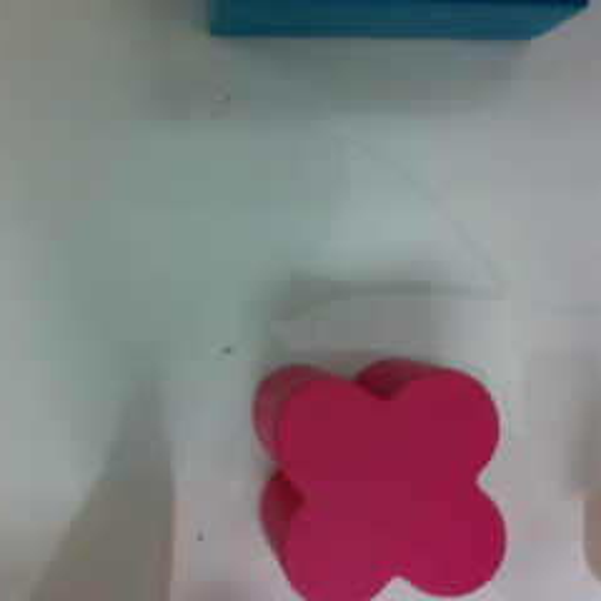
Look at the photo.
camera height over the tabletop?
14.5 cm
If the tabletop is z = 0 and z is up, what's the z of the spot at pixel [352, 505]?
2.3 cm
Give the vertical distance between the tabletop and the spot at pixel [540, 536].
0.0 cm
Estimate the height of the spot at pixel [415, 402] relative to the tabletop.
2.3 cm
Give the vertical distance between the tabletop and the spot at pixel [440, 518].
2.3 cm
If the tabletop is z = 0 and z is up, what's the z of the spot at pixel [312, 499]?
2.3 cm
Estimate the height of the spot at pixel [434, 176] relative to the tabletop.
0.0 cm
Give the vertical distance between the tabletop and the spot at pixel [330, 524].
2.3 cm
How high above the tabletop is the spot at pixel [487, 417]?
2.3 cm
